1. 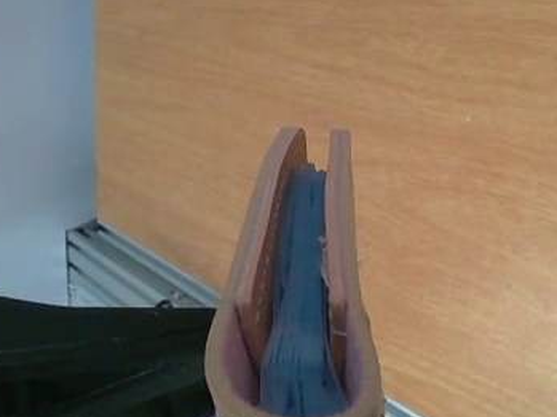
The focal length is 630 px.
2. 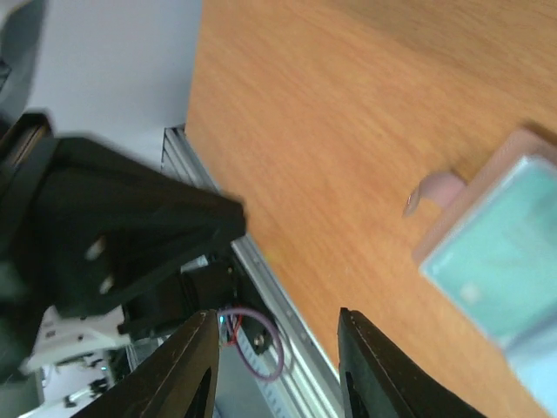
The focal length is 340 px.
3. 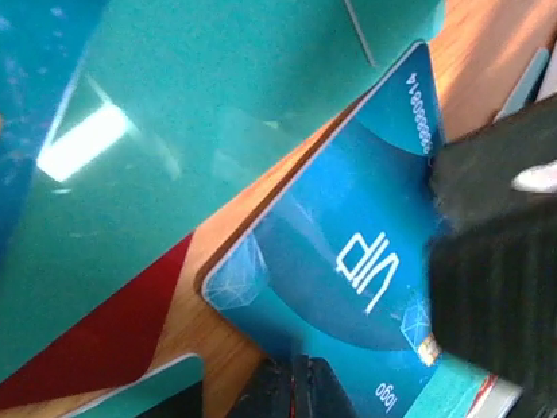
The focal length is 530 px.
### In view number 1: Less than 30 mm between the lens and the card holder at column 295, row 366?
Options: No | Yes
No

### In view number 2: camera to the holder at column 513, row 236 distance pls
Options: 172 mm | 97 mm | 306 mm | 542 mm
172 mm

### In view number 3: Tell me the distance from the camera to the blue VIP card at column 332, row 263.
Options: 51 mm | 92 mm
92 mm

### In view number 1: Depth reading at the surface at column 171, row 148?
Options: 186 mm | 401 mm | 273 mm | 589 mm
589 mm

